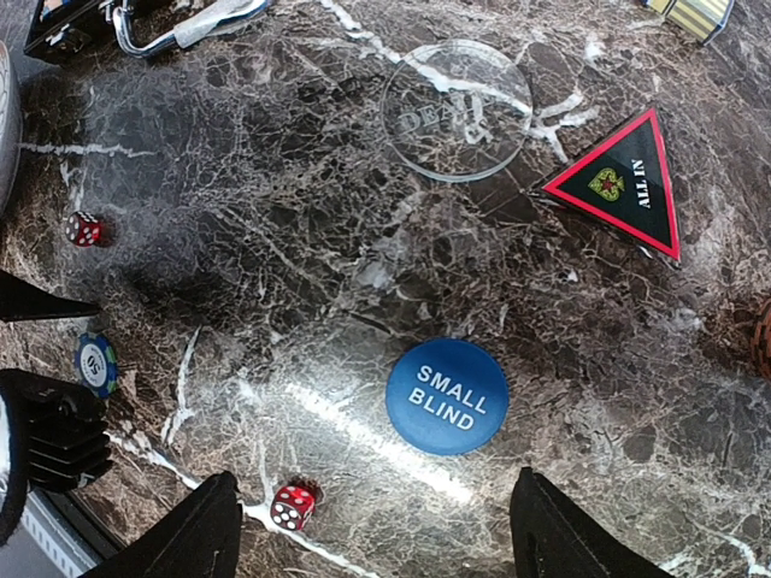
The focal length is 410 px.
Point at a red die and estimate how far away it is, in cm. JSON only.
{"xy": [84, 229], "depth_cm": 18.9}
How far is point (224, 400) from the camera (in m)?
0.184
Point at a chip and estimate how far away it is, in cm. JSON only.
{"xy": [94, 358], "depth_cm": 20.3}
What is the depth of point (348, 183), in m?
0.166
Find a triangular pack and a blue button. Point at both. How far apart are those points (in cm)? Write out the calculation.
Triangular pack: at (619, 183), depth ≈ 13.1 cm
Blue button: at (448, 390), depth ≈ 15.6 cm
Difference in the image plane ≈ 10.0 cm
Depth difference = 15.6 − 13.1 = 2.5 cm
Distance = √(difference in the image plane² + depth difference²) = √(10.0² + 2.5²) = 10.3 cm
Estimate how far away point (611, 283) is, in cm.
14.3
